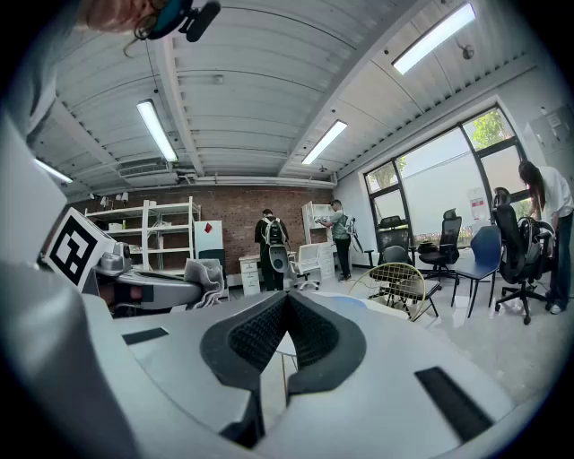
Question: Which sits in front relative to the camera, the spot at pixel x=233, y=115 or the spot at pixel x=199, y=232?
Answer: the spot at pixel x=233, y=115

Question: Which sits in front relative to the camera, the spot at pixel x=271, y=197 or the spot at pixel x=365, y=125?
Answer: the spot at pixel x=365, y=125

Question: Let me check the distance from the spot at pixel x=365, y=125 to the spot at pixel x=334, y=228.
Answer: 6.9 feet

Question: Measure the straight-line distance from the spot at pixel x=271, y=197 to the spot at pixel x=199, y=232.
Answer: 6.3 feet

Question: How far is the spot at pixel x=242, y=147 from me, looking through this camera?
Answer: 8.0 feet

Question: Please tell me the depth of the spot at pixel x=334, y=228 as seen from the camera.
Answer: 9.0 feet

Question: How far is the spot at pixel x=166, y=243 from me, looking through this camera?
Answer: 8.2 feet

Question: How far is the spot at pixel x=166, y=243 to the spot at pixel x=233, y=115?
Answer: 9.8 feet

